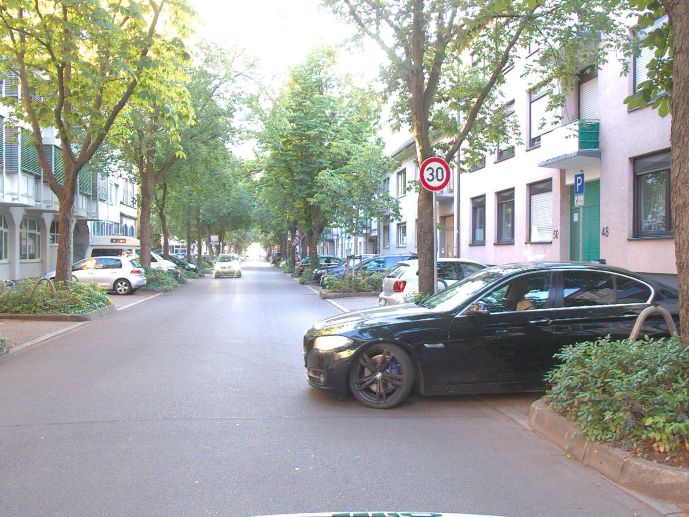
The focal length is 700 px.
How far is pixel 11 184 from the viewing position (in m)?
28.2

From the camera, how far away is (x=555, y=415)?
19.8 ft

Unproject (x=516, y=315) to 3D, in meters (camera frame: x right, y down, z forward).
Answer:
(1.81, 0.57, 7.32)

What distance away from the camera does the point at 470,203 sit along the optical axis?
3009 centimetres

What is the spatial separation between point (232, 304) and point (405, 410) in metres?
15.5

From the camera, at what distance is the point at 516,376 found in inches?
286

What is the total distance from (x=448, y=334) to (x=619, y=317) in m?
1.78

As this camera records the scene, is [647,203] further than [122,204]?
No

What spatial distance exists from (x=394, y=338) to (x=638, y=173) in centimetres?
1220

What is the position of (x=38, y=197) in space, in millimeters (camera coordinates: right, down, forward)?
(-14308, -2732, 32628)

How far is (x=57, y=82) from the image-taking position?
16.2 metres

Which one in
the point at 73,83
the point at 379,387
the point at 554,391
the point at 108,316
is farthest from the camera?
the point at 108,316

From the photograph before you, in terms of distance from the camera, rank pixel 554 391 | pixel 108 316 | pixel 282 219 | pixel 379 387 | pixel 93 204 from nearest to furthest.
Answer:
1. pixel 554 391
2. pixel 379 387
3. pixel 108 316
4. pixel 93 204
5. pixel 282 219

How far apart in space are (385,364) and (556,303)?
75.9 inches

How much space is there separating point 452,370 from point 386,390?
719mm

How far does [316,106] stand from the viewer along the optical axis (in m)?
36.1

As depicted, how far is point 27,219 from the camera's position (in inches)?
1322

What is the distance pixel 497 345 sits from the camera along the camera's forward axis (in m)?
7.21

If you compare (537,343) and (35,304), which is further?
(35,304)

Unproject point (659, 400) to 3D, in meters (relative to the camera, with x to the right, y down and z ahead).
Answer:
(2.34, 1.00, 5.14)

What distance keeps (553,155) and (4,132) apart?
19.7 metres

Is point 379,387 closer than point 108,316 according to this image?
Yes

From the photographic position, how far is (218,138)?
3449cm
